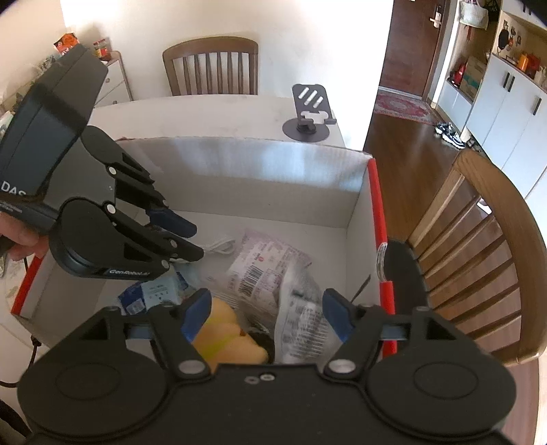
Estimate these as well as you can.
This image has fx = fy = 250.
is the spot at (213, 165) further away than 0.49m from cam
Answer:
No.
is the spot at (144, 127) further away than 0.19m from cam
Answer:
Yes.
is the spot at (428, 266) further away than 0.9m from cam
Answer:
No.
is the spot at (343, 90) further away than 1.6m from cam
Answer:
No.
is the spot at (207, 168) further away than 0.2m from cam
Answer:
Yes.
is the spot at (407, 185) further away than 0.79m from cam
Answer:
Yes.
